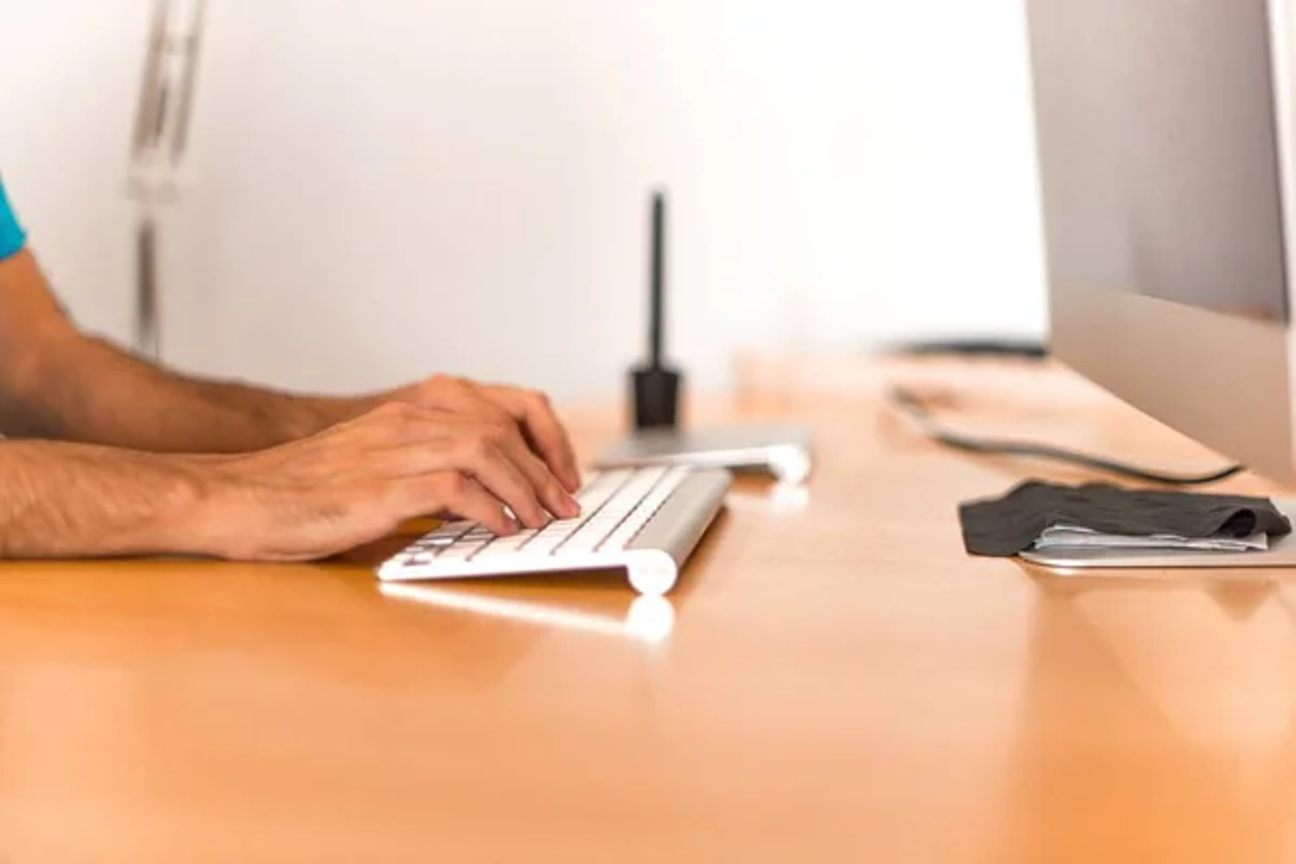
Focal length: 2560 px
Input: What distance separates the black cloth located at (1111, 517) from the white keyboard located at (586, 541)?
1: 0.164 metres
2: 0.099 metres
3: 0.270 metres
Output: 3
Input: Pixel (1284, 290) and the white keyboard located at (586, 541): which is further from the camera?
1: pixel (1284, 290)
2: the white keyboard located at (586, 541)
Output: 2
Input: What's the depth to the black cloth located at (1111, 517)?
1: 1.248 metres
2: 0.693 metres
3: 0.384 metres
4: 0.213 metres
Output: 1
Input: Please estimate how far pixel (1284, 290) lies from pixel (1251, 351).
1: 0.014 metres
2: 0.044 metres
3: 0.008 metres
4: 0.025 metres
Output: 2
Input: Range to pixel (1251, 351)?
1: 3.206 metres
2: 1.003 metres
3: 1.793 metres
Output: 2
